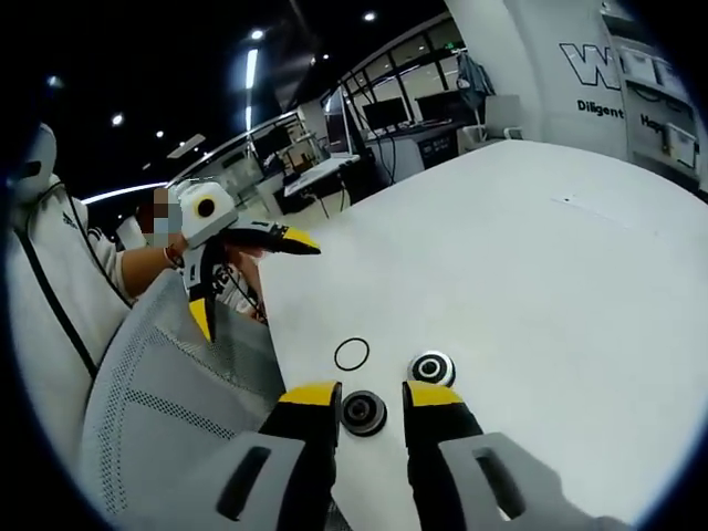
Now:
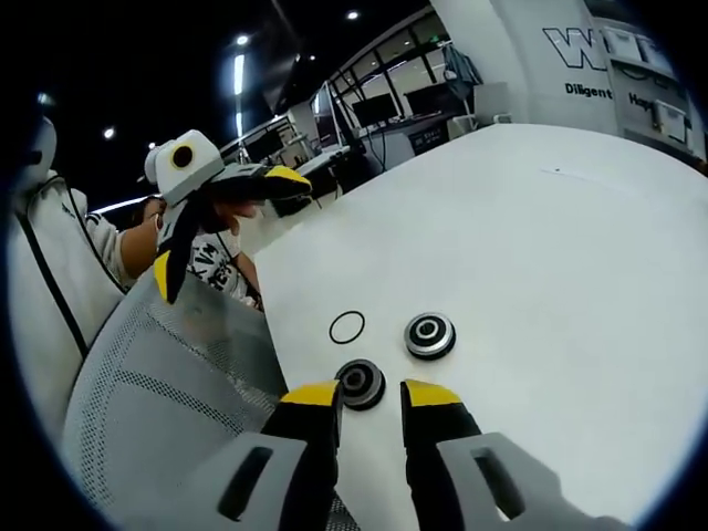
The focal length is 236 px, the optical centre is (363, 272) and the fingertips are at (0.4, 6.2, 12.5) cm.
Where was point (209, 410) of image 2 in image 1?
[219, 430]
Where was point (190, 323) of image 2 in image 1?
[196, 336]
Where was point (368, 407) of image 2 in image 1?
[371, 434]
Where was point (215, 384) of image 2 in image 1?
[223, 402]
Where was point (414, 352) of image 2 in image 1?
[416, 380]
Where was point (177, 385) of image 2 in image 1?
[187, 406]
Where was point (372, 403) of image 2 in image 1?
[375, 430]
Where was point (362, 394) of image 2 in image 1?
[365, 424]
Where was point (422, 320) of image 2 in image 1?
[424, 358]
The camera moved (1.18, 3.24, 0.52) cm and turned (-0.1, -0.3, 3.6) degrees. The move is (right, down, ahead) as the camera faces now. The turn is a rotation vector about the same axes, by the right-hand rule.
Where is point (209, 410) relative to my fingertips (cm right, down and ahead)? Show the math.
Match in image 1: (219, 430)
Lens distortion: too large to triangulate
Depth ~ 15.8 cm
Right of the camera ~ -14.6 cm
Down from the camera ~ 13.1 cm
From the fingertips = (right, down, depth) - fingertips = (-14.6, 13.1, 15.8) - (0.4, 6.2, 12.5) = (-15.0, 6.9, 3.3) cm
If I closed now, would that point be between the fingertips? no
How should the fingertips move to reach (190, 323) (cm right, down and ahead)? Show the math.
Match in image 1: (196, 336)
Lens distortion: too large to triangulate
Depth ~ 22.8 cm
Right of the camera ~ -21.4 cm
Down from the camera ~ 6.2 cm
From the fingertips = (right, down, depth) - fingertips = (-21.4, 6.2, 22.8) - (0.4, 6.2, 12.5) = (-21.8, 0.0, 10.3) cm
If I closed now, would that point be between the fingertips? no
